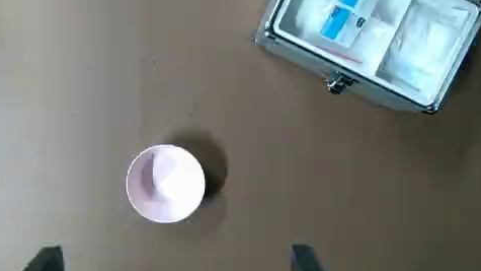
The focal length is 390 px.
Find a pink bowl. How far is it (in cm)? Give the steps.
Location: (165, 177)
Edge pixels: (126, 183), (205, 183)
Apparent size = 205 − 126 = 79 px
Real size ≈ 12.2 cm
Distance from the camera = focal length × real size ÷ apparent size = 390 × 12.2 ÷ 79 = 60.2 cm
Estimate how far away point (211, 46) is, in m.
0.616
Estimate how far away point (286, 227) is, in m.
0.637
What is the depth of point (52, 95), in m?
0.624
